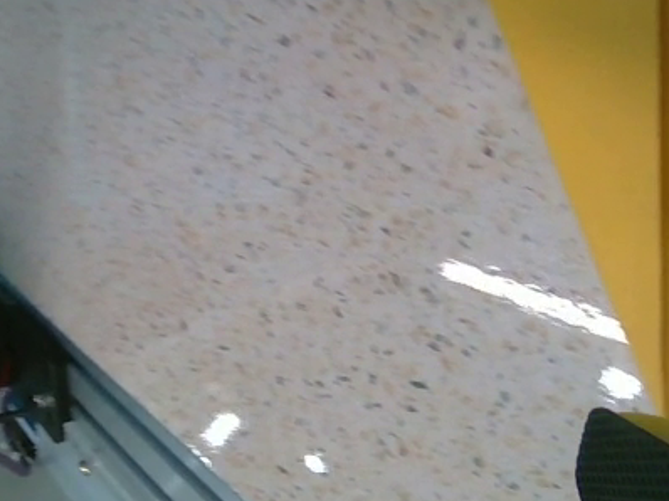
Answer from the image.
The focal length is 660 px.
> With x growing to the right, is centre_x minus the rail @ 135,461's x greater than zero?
Yes.
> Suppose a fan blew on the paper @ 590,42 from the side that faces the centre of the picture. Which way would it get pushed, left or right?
Right.
